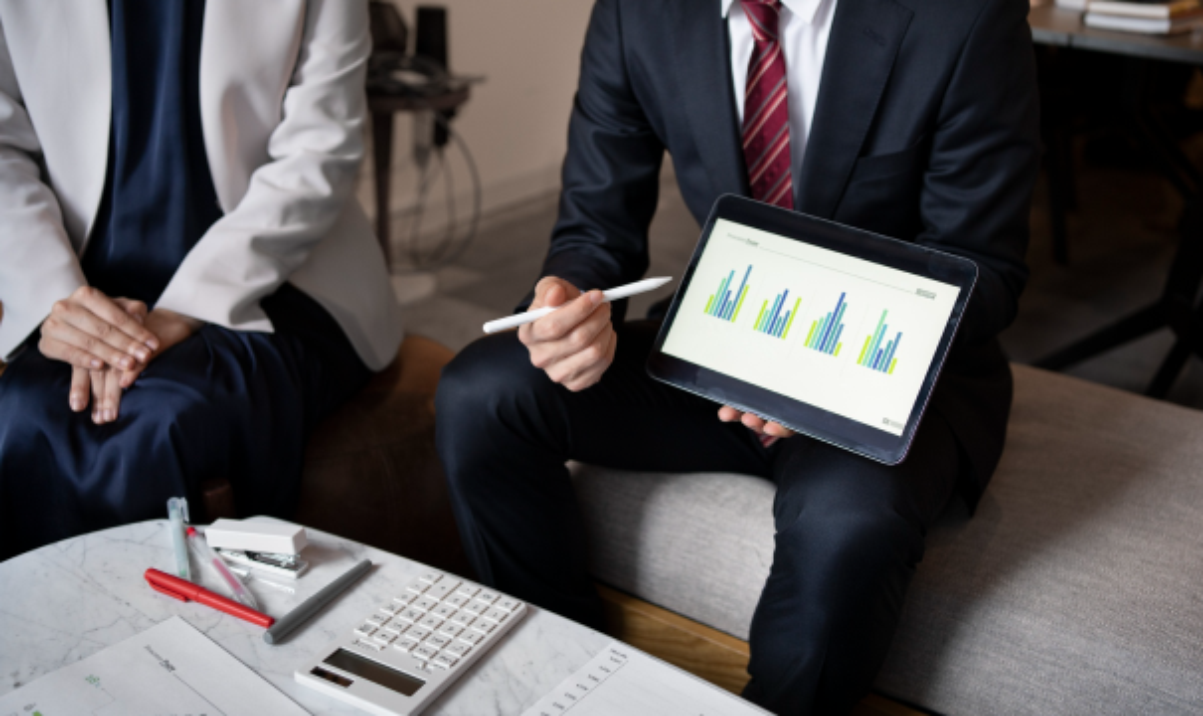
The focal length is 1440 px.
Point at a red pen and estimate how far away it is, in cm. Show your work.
Position in the image: (203, 597)
Edges: (146, 575), (273, 623)
Apparent size = √((273 − 146)² + (623 − 575)²) = 136 px
True size ≈ 11.4 cm
Distance = focal length × true size / apparent size = 1440 × 11.4 / 136 = 120.7 cm
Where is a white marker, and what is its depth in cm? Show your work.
Position in the image: (605, 299)
Edges: (486, 329), (671, 279)
Apparent size = √((671 − 486)² + (329 − 279)²) = 192 px
True size ≈ 16.5 cm
Distance = focal length × true size / apparent size = 1440 × 16.5 / 192 = 123.8 cm
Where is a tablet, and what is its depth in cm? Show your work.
Position in the image: (812, 327)
Edges: (677, 299), (947, 351)
Apparent size = √((947 − 677)² + (351 − 299)²) = 275 px
True size ≈ 25.7 cm
Distance = focal length × true size / apparent size = 1440 × 25.7 / 275 = 134.6 cm
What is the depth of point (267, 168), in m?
1.656
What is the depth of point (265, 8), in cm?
161.6
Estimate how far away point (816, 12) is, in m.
1.454
